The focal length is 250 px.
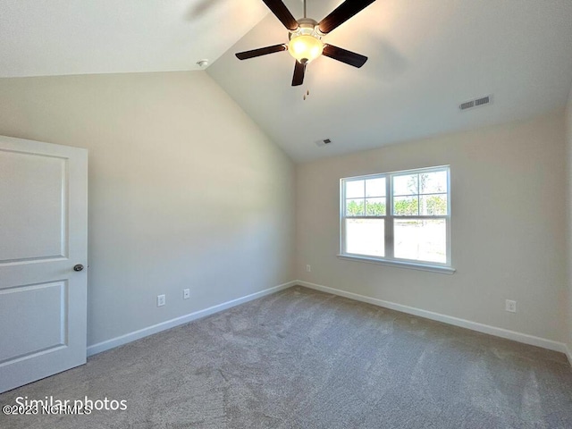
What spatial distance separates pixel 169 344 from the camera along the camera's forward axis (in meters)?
2.57

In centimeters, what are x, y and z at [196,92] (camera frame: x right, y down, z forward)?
(-115, -156, 318)

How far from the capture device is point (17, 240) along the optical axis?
1922 mm

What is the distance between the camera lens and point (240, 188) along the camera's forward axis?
3.76m

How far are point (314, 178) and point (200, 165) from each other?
6.69 feet

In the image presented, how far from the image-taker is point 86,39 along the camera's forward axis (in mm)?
1808

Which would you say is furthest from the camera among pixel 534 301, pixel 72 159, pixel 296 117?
pixel 296 117

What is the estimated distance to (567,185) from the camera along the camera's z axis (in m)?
2.31

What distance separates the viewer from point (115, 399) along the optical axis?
1806 mm

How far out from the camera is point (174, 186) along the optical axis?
119 inches

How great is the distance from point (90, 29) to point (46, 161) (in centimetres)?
109

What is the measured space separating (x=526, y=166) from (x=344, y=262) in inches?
98.3

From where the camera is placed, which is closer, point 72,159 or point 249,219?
point 72,159

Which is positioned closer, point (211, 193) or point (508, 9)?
point (508, 9)

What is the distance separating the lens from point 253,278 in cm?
393

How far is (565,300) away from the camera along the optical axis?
239 centimetres

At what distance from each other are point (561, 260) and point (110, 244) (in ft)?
14.7

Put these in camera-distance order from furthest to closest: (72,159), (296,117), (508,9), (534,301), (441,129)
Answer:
(296,117) > (441,129) > (534,301) > (72,159) > (508,9)

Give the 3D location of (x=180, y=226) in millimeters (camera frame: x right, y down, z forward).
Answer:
(-1304, 149, 3064)

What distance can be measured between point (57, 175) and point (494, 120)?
14.1 feet

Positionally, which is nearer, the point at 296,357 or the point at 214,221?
the point at 296,357

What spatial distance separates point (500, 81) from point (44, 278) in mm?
4372

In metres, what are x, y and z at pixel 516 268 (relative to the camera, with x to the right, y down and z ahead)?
(2.45, 0.57, 2.64)
